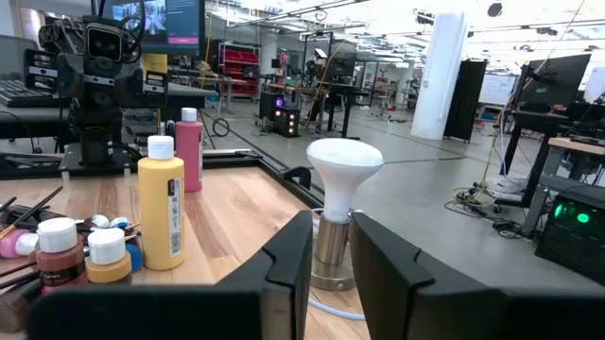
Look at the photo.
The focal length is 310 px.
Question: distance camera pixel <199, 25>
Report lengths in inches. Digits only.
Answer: 35.5

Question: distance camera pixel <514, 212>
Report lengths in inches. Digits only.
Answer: 121.2

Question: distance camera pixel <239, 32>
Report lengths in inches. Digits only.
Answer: 225.4

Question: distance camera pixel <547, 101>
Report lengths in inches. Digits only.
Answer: 109.8

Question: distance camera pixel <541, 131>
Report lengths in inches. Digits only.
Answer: 108.6

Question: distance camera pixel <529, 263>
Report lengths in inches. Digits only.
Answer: 88.0

